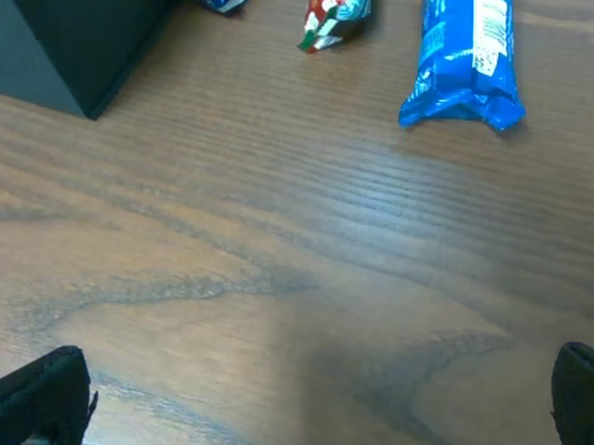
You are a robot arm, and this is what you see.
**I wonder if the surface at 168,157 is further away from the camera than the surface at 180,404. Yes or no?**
yes

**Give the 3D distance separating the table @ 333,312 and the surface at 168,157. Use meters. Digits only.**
0.106

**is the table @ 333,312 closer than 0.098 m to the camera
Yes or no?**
no

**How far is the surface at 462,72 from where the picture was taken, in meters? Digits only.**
0.201

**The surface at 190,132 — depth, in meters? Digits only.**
0.232

